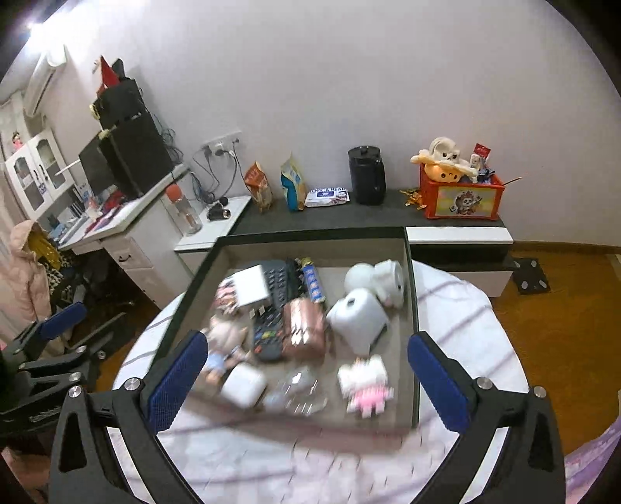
### How far does the camera sit from the pink-and-white toy at (365,383)?
The camera is 18.9 centimeters from the pink-and-white toy at (365,383).

### Which object, the surface at (227,163) or the blue box at (312,282), has more distance to the camera?
The surface at (227,163) is deeper.

### The charger at (252,289) is how far from the camera?
28.1 centimeters.

### What's the depth of the surface at (313,428) in this frame?
Around 19.2 centimeters.

